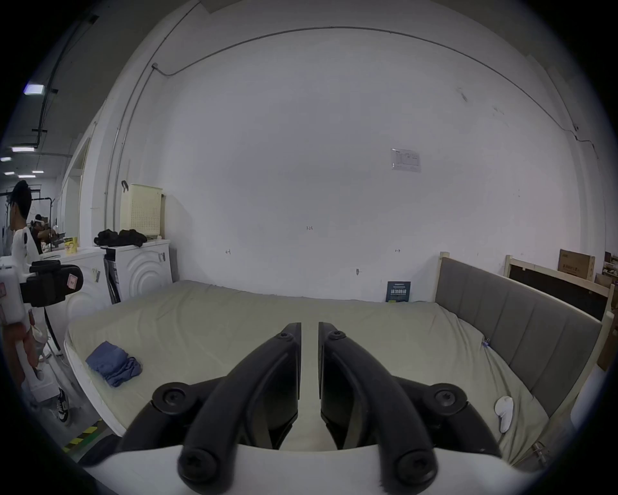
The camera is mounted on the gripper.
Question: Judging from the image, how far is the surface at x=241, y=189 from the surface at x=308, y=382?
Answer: approximately 1.28 meters

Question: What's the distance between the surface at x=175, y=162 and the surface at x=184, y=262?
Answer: approximately 0.99 meters

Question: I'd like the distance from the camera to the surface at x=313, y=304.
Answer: approximately 1.09 meters

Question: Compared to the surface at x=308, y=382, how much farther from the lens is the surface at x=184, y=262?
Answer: approximately 0.97 meters

